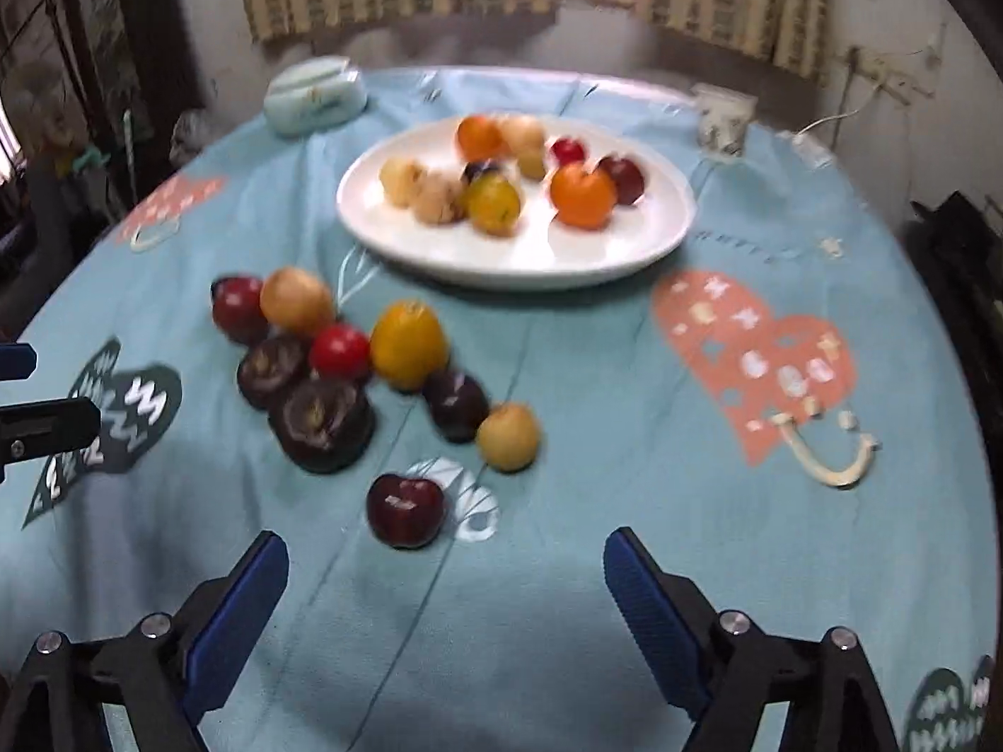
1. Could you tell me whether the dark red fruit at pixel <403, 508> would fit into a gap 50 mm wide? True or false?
True.
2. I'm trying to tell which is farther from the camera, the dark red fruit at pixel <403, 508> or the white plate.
white plate
